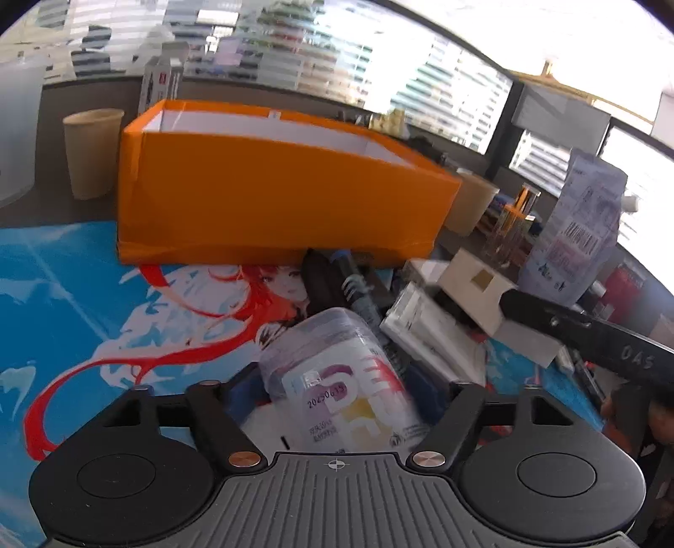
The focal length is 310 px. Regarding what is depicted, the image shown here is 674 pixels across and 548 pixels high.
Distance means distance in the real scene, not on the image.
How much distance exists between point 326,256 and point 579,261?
286 millimetres

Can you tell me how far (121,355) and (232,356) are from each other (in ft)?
0.220

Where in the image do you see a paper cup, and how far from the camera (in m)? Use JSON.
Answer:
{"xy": [90, 152], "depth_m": 0.223}

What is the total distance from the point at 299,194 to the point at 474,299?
139mm

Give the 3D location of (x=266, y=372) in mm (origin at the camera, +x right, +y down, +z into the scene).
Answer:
(-30, 34, 127)

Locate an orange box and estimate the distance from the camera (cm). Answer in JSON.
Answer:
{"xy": [273, 202], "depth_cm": 21.2}

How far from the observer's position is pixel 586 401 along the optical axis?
225 mm

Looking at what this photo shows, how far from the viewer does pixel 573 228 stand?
0.284 m

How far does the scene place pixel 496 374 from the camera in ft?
0.731

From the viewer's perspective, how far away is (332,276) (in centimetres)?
21.0

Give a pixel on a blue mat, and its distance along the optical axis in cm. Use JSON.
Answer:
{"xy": [84, 316], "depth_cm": 15.1}

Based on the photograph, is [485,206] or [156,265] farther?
[485,206]

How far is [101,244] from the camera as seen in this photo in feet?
0.677

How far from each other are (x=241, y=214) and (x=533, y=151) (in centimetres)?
64.3

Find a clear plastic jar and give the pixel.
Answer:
[337,380]

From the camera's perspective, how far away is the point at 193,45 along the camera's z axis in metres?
0.325

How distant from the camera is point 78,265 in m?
0.180

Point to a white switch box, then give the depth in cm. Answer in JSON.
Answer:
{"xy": [480, 291], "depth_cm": 19.0}

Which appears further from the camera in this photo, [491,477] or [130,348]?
[130,348]

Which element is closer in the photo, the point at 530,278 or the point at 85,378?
the point at 85,378

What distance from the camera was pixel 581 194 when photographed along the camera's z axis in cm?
27.5

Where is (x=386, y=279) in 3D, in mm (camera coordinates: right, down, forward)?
(44, -10, 286)

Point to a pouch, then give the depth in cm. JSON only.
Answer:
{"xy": [581, 236], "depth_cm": 27.4}
